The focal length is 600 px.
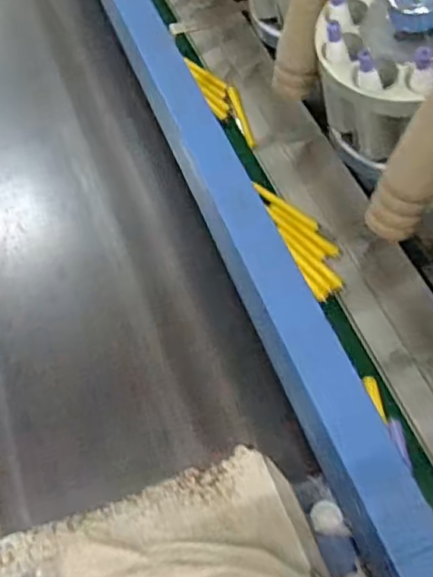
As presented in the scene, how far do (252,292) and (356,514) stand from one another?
0.428 meters

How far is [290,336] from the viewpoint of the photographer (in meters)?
1.114

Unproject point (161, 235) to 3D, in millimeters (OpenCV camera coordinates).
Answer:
(-138, -135, 1490)

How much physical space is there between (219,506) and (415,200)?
0.438 metres

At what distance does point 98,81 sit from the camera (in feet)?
5.765

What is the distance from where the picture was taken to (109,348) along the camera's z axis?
4.483 ft

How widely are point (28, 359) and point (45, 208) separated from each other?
41.0 centimetres

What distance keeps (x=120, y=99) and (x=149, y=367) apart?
83.2 cm

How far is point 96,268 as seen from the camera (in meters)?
1.456

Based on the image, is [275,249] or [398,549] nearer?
[398,549]

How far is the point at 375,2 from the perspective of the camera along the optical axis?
0.797 m

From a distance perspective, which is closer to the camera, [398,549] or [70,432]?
[398,549]

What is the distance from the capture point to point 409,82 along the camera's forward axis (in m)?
0.727

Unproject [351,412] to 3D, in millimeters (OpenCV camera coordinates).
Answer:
(229, 209, 1045)

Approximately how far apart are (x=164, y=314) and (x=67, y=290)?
9.50 inches

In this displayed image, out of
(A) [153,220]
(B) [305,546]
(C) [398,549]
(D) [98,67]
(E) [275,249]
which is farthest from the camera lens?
(D) [98,67]

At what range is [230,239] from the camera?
120.6 cm

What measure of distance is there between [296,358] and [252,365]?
0.707 feet

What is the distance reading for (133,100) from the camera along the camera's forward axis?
168.9cm

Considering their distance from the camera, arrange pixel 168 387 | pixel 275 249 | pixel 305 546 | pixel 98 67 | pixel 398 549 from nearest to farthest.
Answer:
pixel 305 546 < pixel 398 549 < pixel 275 249 < pixel 168 387 < pixel 98 67

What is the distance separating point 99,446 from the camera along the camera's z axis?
1259 mm

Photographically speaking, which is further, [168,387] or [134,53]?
[134,53]

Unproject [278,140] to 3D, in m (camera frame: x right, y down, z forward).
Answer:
(0.150, -0.360, 1.431)
